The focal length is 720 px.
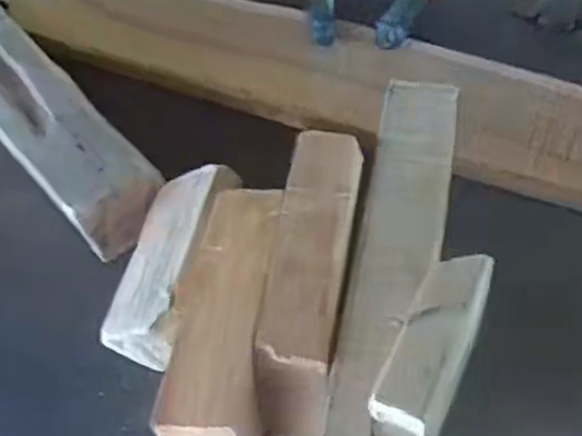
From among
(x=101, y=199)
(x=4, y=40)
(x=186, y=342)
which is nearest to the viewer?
(x=186, y=342)

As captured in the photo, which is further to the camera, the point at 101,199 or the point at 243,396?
the point at 101,199

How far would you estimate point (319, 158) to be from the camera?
0.277 meters

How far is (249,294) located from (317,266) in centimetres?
2.6

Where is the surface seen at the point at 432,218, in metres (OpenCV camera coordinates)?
(0.052, 0.000, 0.263)

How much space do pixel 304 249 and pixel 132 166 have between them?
0.333 ft

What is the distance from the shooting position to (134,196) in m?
0.318

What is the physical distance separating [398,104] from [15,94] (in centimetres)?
18.2

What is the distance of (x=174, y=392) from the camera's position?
8.98 inches

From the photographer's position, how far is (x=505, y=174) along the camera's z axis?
1.077ft

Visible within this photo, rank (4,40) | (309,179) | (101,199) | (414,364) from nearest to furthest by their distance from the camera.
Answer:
(414,364) → (309,179) → (101,199) → (4,40)

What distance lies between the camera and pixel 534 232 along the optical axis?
0.316 metres

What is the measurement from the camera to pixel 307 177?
27.2 cm

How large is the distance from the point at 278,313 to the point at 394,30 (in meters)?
0.188

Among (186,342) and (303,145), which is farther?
(303,145)

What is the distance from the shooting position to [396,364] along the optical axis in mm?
218

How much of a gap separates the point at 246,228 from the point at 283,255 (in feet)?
0.060

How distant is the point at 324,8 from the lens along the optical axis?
378mm

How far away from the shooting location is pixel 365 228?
0.260 m

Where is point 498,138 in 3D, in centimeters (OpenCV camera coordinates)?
(9.7, -3.7, 33.5)

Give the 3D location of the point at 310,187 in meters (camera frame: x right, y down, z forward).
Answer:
(0.007, -0.011, 0.270)

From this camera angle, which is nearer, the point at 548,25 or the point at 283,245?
the point at 283,245
